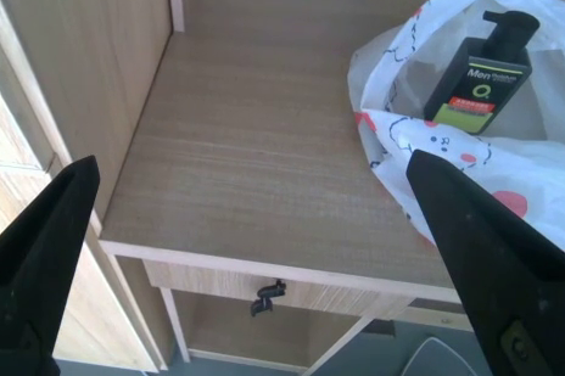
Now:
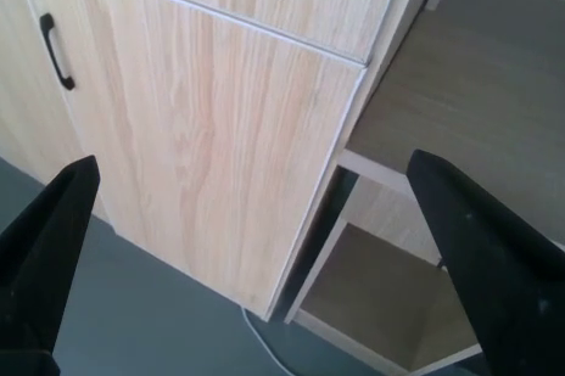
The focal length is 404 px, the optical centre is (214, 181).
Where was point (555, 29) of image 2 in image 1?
[303, 21]
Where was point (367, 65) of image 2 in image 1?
[47, 168]
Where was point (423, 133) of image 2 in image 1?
[184, 186]
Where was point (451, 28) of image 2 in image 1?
[203, 47]
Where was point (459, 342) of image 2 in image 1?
[334, 331]
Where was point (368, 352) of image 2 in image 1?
[267, 363]
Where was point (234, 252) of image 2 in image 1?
[84, 335]
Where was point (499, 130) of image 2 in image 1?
[262, 155]
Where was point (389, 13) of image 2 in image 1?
[25, 116]
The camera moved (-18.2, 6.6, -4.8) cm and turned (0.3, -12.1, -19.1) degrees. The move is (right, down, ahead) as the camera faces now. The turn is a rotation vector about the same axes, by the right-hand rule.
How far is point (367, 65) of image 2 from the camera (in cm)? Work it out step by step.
Same point in image 1: (47, 168)
Lens distortion: small
Corrected for the turn = (47, 168) rotated by (-0.3, 12.1, 19.1) degrees = (151, 134)
Parallax in x = 151 − 367 = -216 px
Pixels from centre = 151 − 214 = -63 px
Depth = (focal length × move right − pixels from centre × move ahead) / parallax = (404 × (-18.2) − (-63) × (-4.8)) / (-216) = (-7352.8 − 302.4) / (-216) = -7655.2 / (-216) = 35.4 cm
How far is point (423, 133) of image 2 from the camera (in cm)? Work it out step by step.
Same point in image 1: (184, 186)
Lens distortion: small
Corrected for the turn = (184, 186) rotated by (-0.3, 12.1, 19.1) degrees = (268, 192)
Parallax in x = 268 − 423 = -155 px
Pixels from centre = 268 − 214 = 54 px
Depth = (focal length × move right − pixels from centre × move ahead) / parallax = (404 × (-18.2) − 54 × (-4.8)) / (-155) = (-7352.8 − (-259.2)) / (-155) = -7093.6 / (-155) = 45.8 cm
